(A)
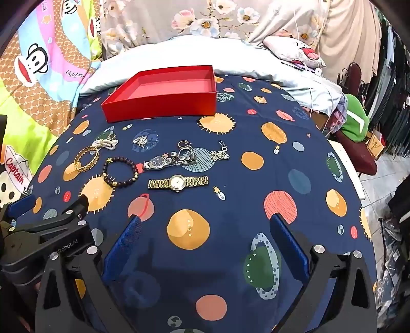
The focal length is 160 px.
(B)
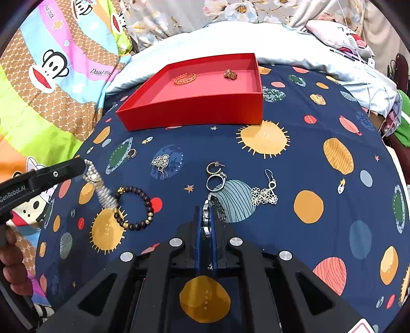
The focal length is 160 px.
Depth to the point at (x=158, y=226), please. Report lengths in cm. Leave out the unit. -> 15.8
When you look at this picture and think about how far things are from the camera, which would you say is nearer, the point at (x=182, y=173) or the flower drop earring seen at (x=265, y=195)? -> flower drop earring seen at (x=265, y=195)
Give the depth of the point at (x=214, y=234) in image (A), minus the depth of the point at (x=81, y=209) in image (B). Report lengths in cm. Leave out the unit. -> -3.4
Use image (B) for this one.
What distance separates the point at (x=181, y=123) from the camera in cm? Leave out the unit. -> 23.4
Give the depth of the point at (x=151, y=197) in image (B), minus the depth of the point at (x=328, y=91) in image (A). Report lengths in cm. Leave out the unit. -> -30.1
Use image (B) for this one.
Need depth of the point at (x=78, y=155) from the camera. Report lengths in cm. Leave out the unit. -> 29.4
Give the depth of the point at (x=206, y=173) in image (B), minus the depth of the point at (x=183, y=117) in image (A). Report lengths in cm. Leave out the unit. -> -10.8
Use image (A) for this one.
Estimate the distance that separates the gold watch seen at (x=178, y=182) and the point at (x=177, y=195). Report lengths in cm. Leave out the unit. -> 1.6
